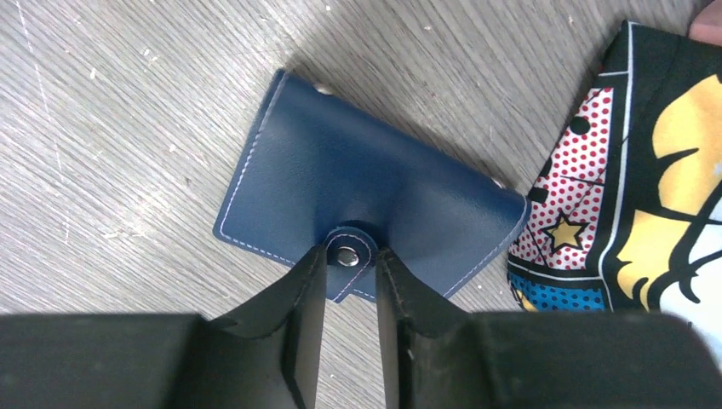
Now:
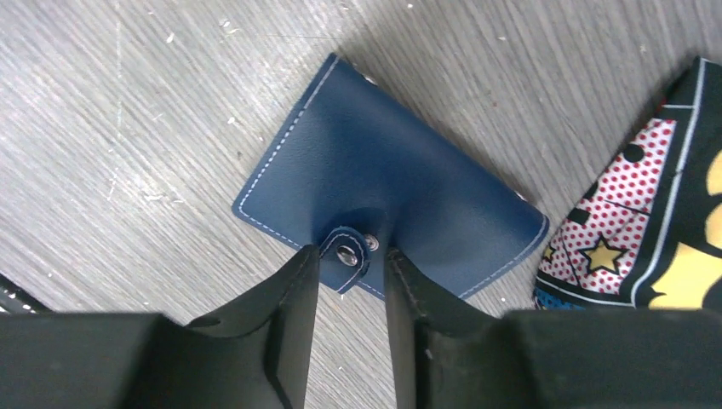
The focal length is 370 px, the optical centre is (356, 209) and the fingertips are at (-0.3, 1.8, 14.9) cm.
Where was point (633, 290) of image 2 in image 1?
[599, 262]
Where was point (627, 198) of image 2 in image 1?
[581, 171]
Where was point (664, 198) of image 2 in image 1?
[616, 167]
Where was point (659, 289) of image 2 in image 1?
[624, 258]
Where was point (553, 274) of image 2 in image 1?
[522, 256]
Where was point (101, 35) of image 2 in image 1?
[21, 80]
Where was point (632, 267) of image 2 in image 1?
[593, 241]
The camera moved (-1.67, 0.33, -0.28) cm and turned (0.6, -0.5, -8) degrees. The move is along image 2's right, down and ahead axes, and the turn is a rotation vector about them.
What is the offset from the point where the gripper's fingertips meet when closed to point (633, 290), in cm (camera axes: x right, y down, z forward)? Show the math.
Same point in image 1: (599, 262)
Lens distortion: small
Without the rotation = (599, 262) rotated by (-0.6, 0.5, 8) degrees = (594, 300)
Disparity in x = 594 - 633 = -39 px
Pixels from centre = 594 - 356 = 238 px
Depth = (focal length * move right - pixels from centre * move ahead) / disparity = (370 * (-1.67) - 238 * (-0.28)) / (-39) = (-617.9 - (-66.64)) / (-39) = -551.26 / (-39) = 14.1 cm
Right of the camera = (x - centre x) * depth / focal length = (633 - 356) * 14.1 / 370 = 10.6 cm
Down from the camera = (y - centre y) * depth / focal length = (290 - 209) * 14.1 / 370 = 3.1 cm
Offset = (right, down, depth) - fingertips = (10.6, 3.1, 14.1) - (-0.3, 1.8, 14.9) = (10.9, 1.3, -0.8) cm
Is that point where the fingertips would close? no
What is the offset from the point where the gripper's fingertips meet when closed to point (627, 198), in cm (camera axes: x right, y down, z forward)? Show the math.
Same point in image 1: (581, 171)
Lens distortion: small
Without the rotation = (581, 171) rotated by (-0.6, 0.5, 8) degrees = (588, 207)
Disparity in x = 588 - 627 = -39 px
Pixels from centre = 588 - 356 = 232 px
Depth = (focal length * move right - pixels from centre * move ahead) / disparity = (370 * (-1.67) - 232 * (-0.28)) / (-39) = (-617.9 - (-64.96)) / (-39) = -552.94 / (-39) = 14.2 cm
Right of the camera = (x - centre x) * depth / focal length = (627 - 356) * 14.2 / 370 = 10.4 cm
Down from the camera = (y - centre y) * depth / focal length = (198 - 209) * 14.2 / 370 = -0.4 cm
Offset = (right, down, depth) - fingertips = (10.4, -0.4, 14.2) - (-0.3, 1.8, 14.9) = (10.7, -2.2, -0.7) cm
Is that point where the fingertips would close? no
